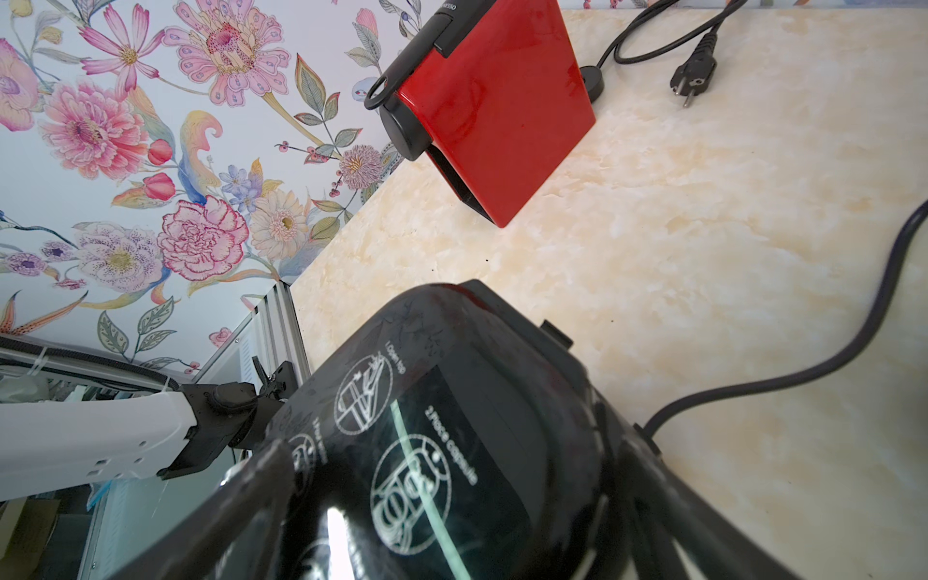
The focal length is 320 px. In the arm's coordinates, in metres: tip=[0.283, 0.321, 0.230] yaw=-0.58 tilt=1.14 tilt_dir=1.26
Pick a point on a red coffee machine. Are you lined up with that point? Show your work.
Red coffee machine: at (478, 97)
Where the gripper would land if lowered vertically: (596, 497)
Offset right in the picture ≈ -0.015 m
Offset up in the picture ≈ 0.317 m
Picture right, in the arm's axes = (cos(yaw), sin(yaw)) = (cos(-0.58), sin(-0.58)) = (0.836, -0.548)
Picture up, in the arm's axes = (-sin(yaw), cos(yaw)) = (0.548, 0.836)
Move = offset right × picture right + offset up × picture up = -0.015 × (0.836, -0.548) + 0.317 × (0.548, 0.836) = (0.161, 0.273) m
New position = tip + move = (0.283, 0.321) + (0.161, 0.273) = (0.444, 0.594) m
Length of the move = √(0.161² + 0.273²) = 0.317 m
Lined up (within 0.02 m)? 0.317 ≥ 0.02, so no
